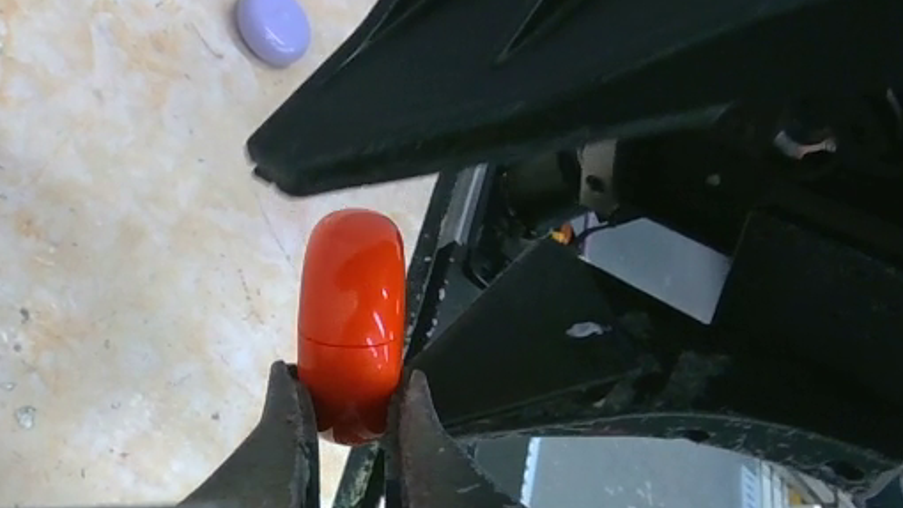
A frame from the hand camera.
**Question:** In terms of width, is the glossy red round case at pixel (351, 314) larger than 4.3 cm? (yes/no)
**Answer:** no

**Question:** Relative to where the glossy red round case at pixel (351, 314) is in the frame, is the pale purple round disc up or down?
**Answer:** up

**Question:** Would a robot that picked up the glossy red round case at pixel (351, 314) and carried it to the pale purple round disc need to move it farther from the camera or closer to the camera?
**Answer:** farther

